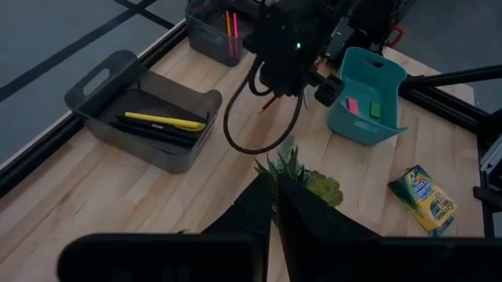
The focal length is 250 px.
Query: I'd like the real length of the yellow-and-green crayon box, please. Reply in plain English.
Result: Roughly 11.5 centimeters.
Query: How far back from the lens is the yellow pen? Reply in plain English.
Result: It's roughly 44.3 centimeters from the lens.
